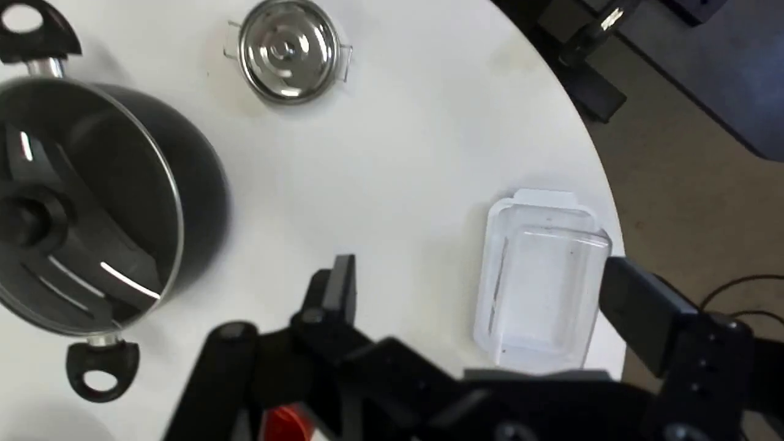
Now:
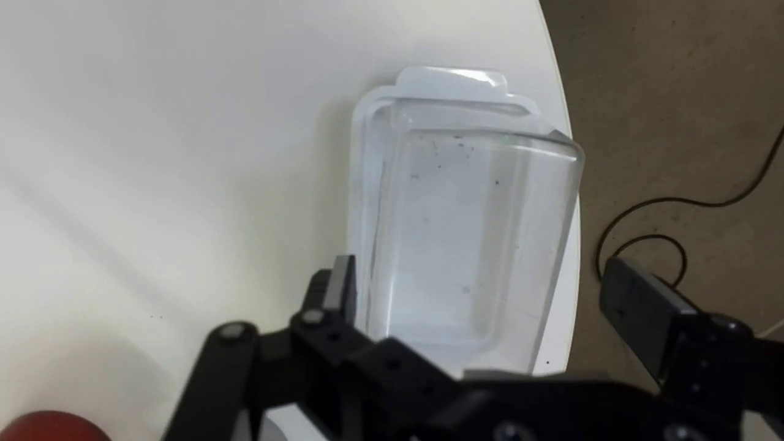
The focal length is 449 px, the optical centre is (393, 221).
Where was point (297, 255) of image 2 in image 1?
[449, 288]
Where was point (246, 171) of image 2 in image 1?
[426, 238]
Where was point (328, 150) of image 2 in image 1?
[472, 230]
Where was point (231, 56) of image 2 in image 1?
[426, 179]
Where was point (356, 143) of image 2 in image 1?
[489, 227]
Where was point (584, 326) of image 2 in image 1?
hidden
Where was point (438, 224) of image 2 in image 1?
[535, 276]
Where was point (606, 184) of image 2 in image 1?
[703, 257]
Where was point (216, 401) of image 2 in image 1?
on the gripper
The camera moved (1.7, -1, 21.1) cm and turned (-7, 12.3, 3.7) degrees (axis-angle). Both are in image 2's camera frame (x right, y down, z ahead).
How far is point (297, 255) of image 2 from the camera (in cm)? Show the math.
Match in image 1: (449, 288)
Lens distortion: small
Without the rotation = (449, 288) rotated by (7, -12.3, -3.7) degrees = (354, 232)
Disparity in x = 354 − 297 = 57 px
Pixels from centre = 354 − 393 = -39 px
Depth = (focal length × move right − pixels from centre × move ahead) ÷ disparity = (449 × 1.7 − (-39) × 21.1) ÷ 57 = (763.3 − (-822.9)) ÷ 57 = 1586.2 ÷ 57 = 27.8 cm
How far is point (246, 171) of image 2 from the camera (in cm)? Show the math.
Match in image 1: (426, 238)
Lens distortion: small
Without the rotation = (426, 238) rotated by (7, -12.3, -3.7) degrees = (328, 184)
Disparity in x = 328 − 246 = 82 px
Pixels from centre = 328 − 393 = -65 px
Depth = (focal length × move right − pixels from centre × move ahead) ÷ disparity = (449 × 1.7 − (-65) × 21.1) ÷ 82 = (763.3 − (-1371.5)) ÷ 82 = 2134.8 ÷ 82 = 26.0 cm
